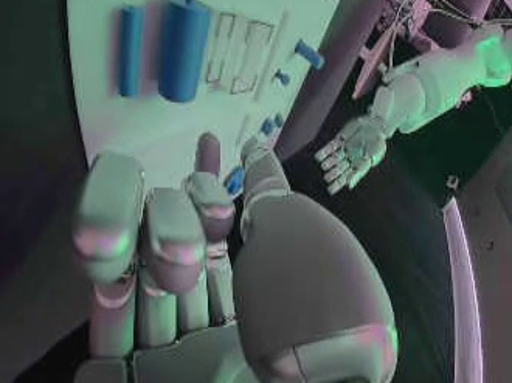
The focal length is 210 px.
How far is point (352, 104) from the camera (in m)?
1.76
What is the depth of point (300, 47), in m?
0.26
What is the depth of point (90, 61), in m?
0.10
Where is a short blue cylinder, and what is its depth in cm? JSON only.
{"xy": [132, 17], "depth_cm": 9.8}
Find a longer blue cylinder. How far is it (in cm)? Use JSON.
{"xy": [186, 20], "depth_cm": 11.2}
